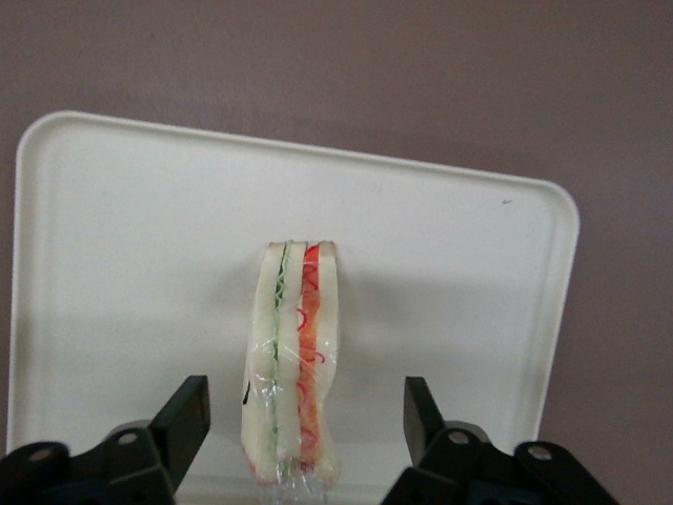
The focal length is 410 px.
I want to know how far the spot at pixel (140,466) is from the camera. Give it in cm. Approximately 9.7 cm.
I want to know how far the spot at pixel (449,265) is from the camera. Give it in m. Somewhere near 0.295 m.
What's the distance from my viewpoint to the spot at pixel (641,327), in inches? Depth: 12.6 in.
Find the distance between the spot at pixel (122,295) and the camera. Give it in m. I'd say 0.275 m.
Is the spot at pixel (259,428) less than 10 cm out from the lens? No.
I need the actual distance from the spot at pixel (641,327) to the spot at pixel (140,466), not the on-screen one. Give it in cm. Around 36.2 cm.
